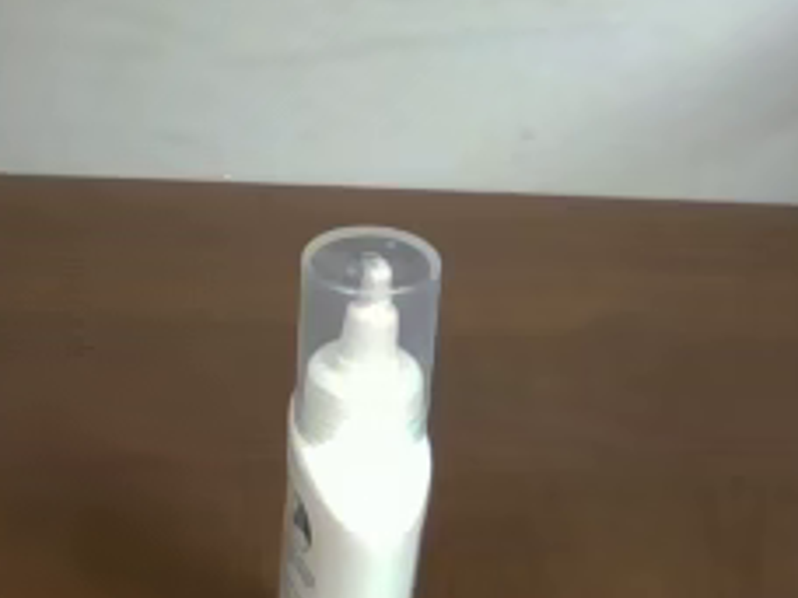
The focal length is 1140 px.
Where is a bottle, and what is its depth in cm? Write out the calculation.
Location: (358, 449)
Edge pixels: (287, 504), (420, 512)
Span in pixels = √((420 - 287)² + (512 - 504)²) = 133 px
Actual span ≈ 2.9 cm
Distance = focal length · actual span / span in pixels = 1140 · 2.9 / 133 = 24.9 cm
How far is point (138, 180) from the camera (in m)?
0.622
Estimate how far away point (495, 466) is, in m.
0.411
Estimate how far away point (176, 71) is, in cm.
59.4
